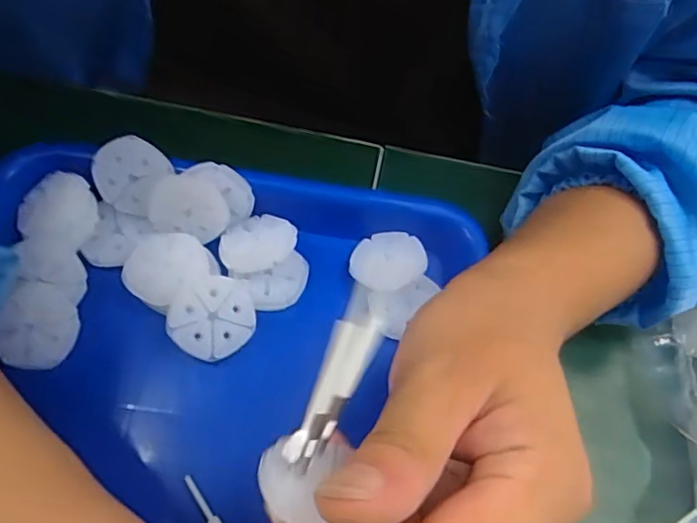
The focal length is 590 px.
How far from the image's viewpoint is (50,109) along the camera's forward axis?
0.371 m

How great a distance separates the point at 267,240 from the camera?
0.968 feet

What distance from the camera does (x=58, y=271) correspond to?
28.1cm

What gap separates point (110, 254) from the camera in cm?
29.9

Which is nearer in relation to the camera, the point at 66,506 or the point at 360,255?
the point at 66,506

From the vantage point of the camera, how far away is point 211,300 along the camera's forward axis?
10.97 inches

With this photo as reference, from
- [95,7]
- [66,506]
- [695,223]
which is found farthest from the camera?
[95,7]

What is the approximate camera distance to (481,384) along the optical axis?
0.566 feet

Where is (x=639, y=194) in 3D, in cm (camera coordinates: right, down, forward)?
(12.7, -2.9, 24.9)

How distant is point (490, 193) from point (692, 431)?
0.509 feet

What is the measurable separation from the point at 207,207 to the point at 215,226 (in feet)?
0.036

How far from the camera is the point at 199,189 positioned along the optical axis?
11.57 inches

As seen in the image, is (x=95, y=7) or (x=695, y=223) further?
(x=95, y=7)

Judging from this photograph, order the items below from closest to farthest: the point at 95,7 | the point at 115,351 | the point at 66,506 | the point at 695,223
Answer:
the point at 66,506
the point at 695,223
the point at 115,351
the point at 95,7

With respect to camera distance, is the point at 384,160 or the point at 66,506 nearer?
the point at 66,506

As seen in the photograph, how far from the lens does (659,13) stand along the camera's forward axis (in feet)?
0.856

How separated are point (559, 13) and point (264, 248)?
0.186 m

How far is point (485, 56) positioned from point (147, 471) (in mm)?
252

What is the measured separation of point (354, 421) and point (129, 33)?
0.235 metres

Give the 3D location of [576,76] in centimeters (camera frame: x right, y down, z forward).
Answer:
(12.5, -10.1, 31.4)

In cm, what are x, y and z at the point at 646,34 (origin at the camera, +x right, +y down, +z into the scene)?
(14.4, -11.0, 27.4)

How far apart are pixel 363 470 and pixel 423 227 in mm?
186

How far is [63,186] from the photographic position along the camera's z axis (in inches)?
11.63
